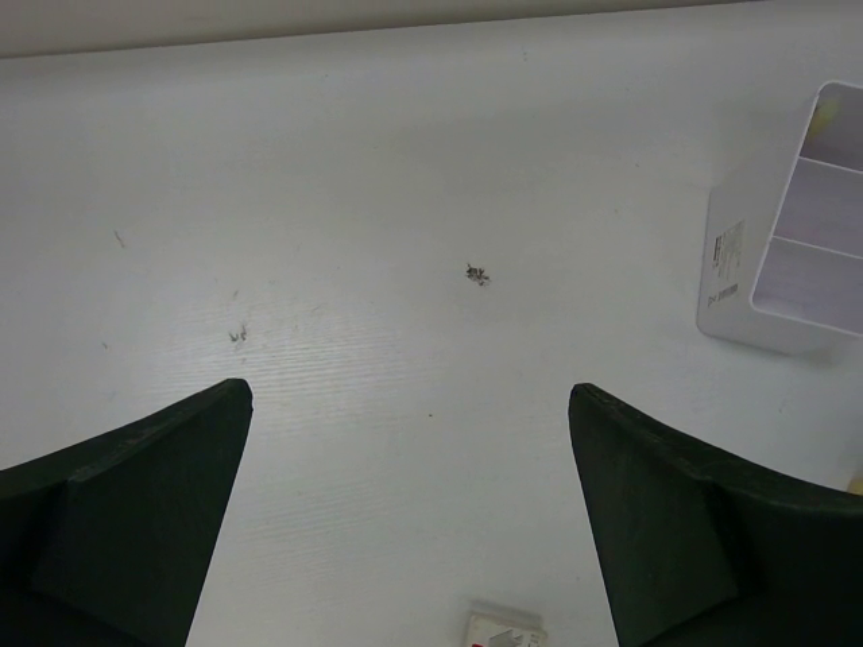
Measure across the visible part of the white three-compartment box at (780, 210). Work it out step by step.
Real size ≈ 17.6 cm
Endpoints: (780, 124), (780, 351)
Size in the image = 351 - 124 = 227 px
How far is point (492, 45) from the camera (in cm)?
50.2
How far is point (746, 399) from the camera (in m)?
0.42
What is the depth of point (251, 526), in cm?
38.0
